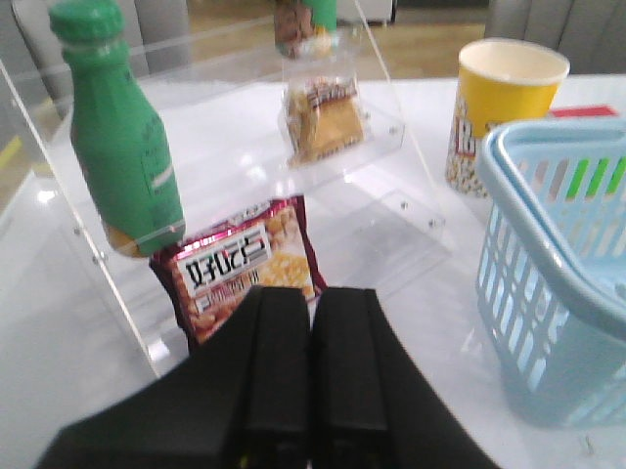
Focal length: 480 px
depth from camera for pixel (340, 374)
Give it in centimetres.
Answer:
8.2 centimetres
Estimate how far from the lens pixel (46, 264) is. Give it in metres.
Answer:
0.537 metres
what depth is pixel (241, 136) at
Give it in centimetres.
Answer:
74.8 centimetres
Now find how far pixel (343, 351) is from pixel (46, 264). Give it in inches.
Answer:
21.4 inches
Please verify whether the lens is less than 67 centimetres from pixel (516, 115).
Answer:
yes
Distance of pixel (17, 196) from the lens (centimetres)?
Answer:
62.7 centimetres
